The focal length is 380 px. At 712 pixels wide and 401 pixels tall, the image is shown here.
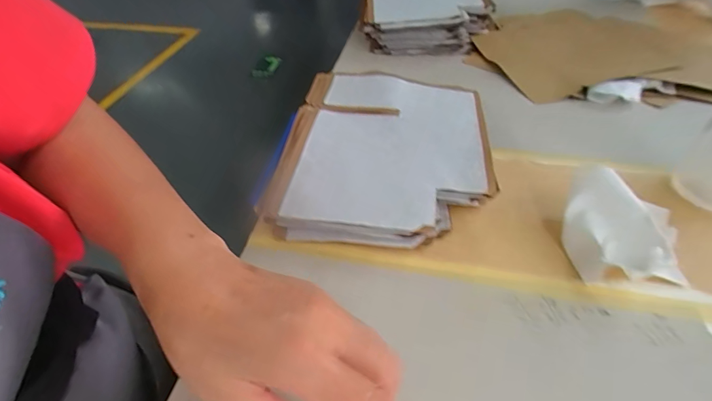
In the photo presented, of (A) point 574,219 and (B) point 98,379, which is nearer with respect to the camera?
(B) point 98,379

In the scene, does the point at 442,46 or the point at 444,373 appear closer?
the point at 444,373

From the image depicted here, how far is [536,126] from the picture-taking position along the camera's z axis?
1.626 ft

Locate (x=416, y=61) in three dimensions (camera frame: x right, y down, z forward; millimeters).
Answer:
(97, -223, 603)

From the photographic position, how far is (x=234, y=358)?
168mm

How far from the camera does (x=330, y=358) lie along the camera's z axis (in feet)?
0.558

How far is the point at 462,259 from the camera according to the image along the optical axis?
32.1cm

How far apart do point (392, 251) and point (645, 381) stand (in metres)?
0.194

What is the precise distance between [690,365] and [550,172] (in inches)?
7.87

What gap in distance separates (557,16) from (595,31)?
0.069 meters

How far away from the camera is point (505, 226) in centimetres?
35.0

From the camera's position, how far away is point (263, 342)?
0.167 meters

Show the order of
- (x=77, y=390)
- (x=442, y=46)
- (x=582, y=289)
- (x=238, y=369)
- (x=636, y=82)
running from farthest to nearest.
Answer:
(x=442, y=46) > (x=636, y=82) > (x=582, y=289) > (x=77, y=390) > (x=238, y=369)

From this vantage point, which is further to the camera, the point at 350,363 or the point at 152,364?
the point at 152,364

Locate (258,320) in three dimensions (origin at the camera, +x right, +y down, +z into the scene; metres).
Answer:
(-0.045, 0.055, 0.173)

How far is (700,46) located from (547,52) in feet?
0.828

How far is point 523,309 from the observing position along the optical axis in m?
0.289

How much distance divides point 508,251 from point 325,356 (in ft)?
0.708

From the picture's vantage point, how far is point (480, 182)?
0.346 meters

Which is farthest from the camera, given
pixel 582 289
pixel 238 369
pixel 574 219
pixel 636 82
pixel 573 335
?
pixel 636 82

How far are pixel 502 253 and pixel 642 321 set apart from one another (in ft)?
0.354

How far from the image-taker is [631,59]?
0.702m

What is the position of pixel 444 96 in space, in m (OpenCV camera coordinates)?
(0.107, -0.126, 0.457)
